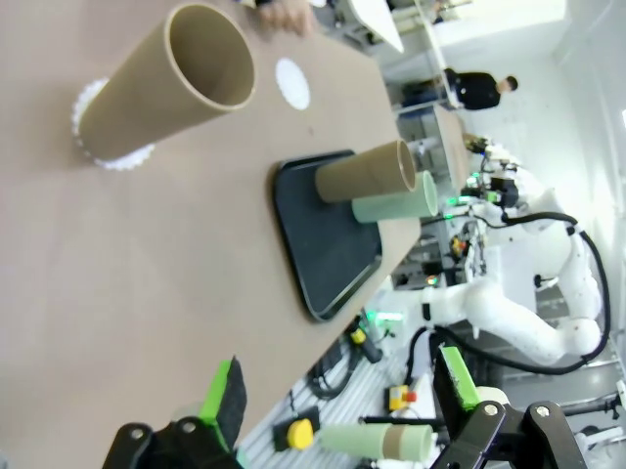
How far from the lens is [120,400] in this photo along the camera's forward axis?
0.884 feet

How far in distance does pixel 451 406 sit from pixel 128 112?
0.260m

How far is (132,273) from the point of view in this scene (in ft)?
1.006

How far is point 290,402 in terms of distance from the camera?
689mm

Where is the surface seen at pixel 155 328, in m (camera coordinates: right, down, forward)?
(-0.151, 0.086, 0.317)

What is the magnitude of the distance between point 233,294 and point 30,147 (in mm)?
277

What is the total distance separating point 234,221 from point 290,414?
45.8 centimetres

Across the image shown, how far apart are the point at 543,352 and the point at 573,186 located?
14.382ft

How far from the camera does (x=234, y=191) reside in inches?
17.40

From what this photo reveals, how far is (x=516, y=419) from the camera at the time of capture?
8.7cm

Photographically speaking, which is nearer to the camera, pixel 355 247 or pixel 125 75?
pixel 125 75

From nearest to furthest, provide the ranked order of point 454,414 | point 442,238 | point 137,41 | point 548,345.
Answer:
point 454,414
point 137,41
point 548,345
point 442,238

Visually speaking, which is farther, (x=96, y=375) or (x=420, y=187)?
(x=420, y=187)

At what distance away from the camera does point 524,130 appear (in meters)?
4.169

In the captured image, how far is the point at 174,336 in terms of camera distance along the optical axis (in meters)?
0.336

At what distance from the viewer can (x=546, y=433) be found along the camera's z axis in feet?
0.239

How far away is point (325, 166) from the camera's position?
608 mm

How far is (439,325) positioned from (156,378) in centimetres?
90.3

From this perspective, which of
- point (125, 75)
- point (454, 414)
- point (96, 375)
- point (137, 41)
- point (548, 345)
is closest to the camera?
point (454, 414)

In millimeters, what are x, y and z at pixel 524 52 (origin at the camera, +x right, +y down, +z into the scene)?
(2761, -2438, 3588)

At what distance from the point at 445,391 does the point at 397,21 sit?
158.06 inches

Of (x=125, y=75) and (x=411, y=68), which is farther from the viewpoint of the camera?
(x=411, y=68)

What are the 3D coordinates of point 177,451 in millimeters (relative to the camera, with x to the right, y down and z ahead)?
(-37, 59, 83)
